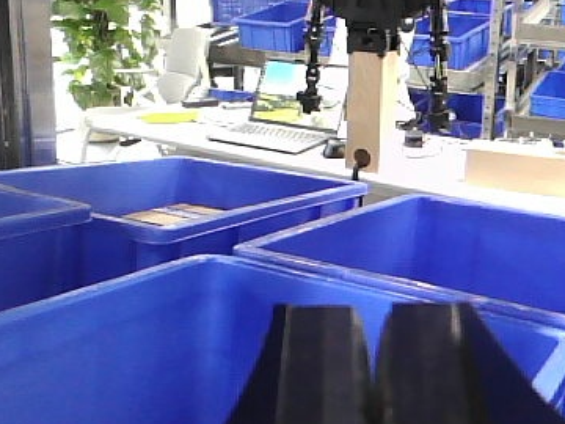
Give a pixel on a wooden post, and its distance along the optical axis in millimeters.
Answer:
(368,113), 1769 millimeters

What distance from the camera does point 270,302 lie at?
634 mm

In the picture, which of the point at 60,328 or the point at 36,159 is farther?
the point at 36,159

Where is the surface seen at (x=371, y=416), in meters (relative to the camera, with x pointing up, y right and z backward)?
(-0.025, 0.011, -0.097)

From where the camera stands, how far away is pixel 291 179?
1140 millimetres

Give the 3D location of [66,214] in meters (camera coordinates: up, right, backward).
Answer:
(-0.001, -0.188, -0.717)

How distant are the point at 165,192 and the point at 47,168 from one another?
0.743 feet

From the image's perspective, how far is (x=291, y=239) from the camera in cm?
75.5

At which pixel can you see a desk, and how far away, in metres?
[383,145], 1.806 metres

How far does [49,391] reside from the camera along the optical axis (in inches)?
20.40

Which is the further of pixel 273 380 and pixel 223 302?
pixel 223 302

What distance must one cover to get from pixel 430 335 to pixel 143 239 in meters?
0.64

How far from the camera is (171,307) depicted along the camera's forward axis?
0.62 m

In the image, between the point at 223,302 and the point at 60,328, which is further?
the point at 223,302

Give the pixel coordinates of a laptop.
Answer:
(277, 113)

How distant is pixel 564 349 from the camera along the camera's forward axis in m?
0.51

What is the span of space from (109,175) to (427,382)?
1033mm

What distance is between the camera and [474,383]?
101 millimetres

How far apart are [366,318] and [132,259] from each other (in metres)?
0.24

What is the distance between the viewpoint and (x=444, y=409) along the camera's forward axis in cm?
9.6
